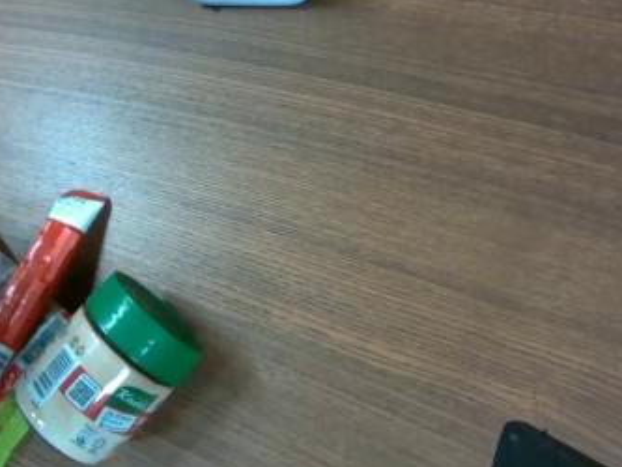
**Question:** For the spot at x=309, y=376 and the spot at x=53, y=185, whose distance to the camera is larger?
A) the spot at x=309, y=376
B) the spot at x=53, y=185
**Answer:** B

**Question:** Can you tell how far the spot at x=467, y=129 is from the camera?
A) 15.2 centimeters
B) 35.9 centimeters
C) 23.4 centimeters
D) 9.9 centimeters
**Answer:** B

**Question:** I want to know how far the spot at x=236, y=174 is from the camera.
A) 18.8 centimeters
B) 37.1 centimeters
**Answer:** B

**Question:** Estimate the distance from the camera to the spot at x=329, y=340.
A) 106.1 centimeters
B) 59.9 centimeters
C) 187.9 centimeters
D) 33.8 centimeters
**Answer:** D

**Question:** What's the distance to the spot at x=202, y=361 from the camera position?
A) 34.4 centimeters
B) 8.7 centimeters
C) 17.3 centimeters
D) 68.4 centimeters
**Answer:** A

**Question:** what is distance of the spot at x=467, y=71 to the camera
A) 53.5 centimeters
B) 36.8 centimeters
C) 25.3 centimeters
**Answer:** B

